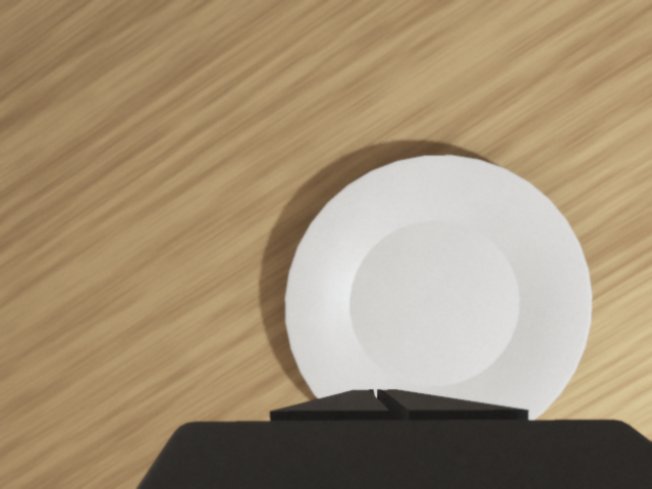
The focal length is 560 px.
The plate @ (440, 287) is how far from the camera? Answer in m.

0.450 m

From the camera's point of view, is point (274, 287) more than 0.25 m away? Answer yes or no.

yes

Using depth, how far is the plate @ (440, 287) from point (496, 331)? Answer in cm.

5.8 cm

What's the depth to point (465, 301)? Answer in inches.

17.7 in

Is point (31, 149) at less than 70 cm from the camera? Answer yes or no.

yes

